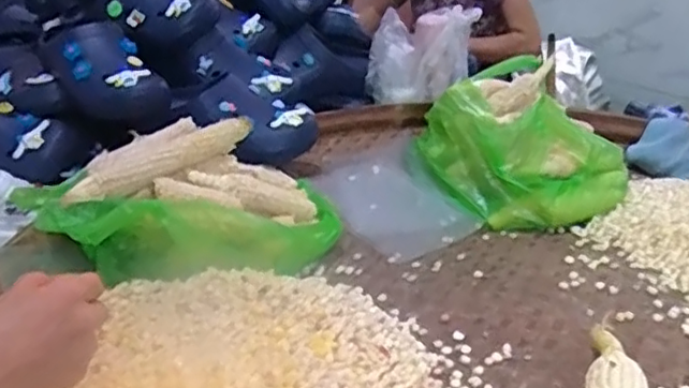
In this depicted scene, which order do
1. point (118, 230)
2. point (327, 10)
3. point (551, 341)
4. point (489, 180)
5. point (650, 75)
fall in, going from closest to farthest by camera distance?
point (551, 341) < point (118, 230) < point (489, 180) < point (327, 10) < point (650, 75)

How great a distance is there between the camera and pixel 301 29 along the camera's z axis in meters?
1.200

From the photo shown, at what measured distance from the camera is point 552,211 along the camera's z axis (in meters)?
0.904

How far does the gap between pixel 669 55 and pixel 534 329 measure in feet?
7.169

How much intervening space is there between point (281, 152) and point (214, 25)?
0.793ft

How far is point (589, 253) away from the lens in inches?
33.07

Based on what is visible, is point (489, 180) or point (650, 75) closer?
point (489, 180)

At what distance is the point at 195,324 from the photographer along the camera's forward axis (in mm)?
683

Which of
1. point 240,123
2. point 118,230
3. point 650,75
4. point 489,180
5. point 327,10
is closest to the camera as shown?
point 118,230

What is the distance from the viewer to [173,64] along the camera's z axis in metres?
1.040

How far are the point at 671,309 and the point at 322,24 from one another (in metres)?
0.843

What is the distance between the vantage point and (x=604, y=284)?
766 mm

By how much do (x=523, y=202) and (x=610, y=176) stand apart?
0.145 meters

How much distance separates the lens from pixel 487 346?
25.99 inches

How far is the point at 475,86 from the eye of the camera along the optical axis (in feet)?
3.573

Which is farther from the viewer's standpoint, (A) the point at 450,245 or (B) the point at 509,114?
(B) the point at 509,114

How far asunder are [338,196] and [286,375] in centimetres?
44.4

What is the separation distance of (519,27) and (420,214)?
891mm

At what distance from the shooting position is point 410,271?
83.7 centimetres

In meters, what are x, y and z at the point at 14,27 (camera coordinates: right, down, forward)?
(-0.803, -0.406, 1.665)

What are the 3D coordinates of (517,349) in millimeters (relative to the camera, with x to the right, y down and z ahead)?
(166, 150, 656)

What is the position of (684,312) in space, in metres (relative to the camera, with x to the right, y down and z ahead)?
(0.352, 0.123, 0.709)

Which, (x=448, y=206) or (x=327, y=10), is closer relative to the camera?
(x=448, y=206)
